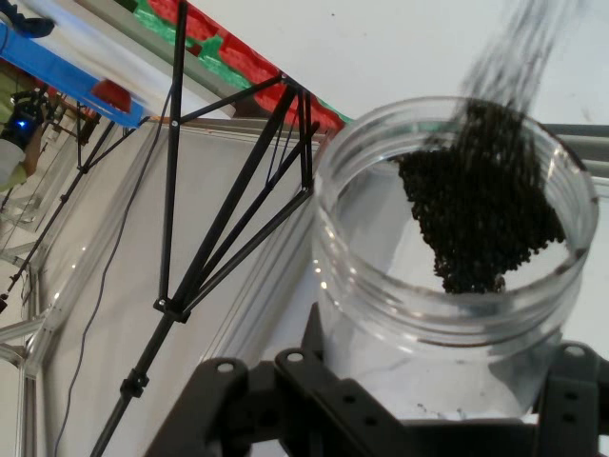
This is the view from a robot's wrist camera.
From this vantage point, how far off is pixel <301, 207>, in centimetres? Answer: 118.8 centimetres.
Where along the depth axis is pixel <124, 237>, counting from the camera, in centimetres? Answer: 253.6 centimetres.
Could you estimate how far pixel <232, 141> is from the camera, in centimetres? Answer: 192.3 centimetres.
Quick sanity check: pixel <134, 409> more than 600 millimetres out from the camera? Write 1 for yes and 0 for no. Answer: 1
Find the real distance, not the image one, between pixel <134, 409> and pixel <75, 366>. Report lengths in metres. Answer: 0.920 metres.
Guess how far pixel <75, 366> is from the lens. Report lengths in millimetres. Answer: 2321 millimetres.
